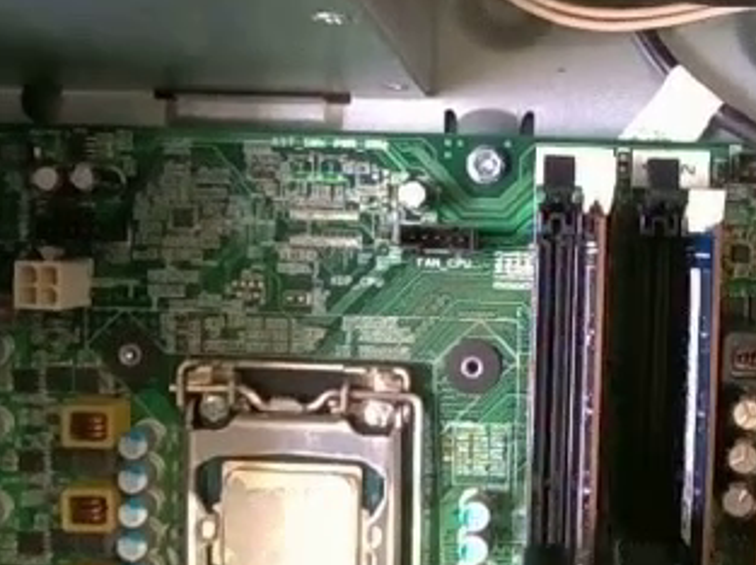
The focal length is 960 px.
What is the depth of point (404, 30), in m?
0.171
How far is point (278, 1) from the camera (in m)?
0.128
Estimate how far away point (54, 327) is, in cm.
20.8
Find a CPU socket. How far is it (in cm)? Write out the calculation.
Pixel: (305, 447)
Edges: (189, 515), (413, 507)
Span in pixels = √((413 - 189)² + (515 - 507)²) = 224 px
True span ≈ 4.9 cm
Depth = focal length · true span / span in pixels = 960 · 4.9 / 224 = 21.0 cm
